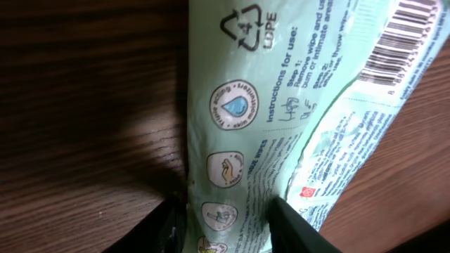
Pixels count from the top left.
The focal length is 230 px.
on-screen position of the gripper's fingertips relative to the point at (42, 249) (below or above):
above
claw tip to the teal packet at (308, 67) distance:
6 cm
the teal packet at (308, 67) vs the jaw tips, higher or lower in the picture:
higher
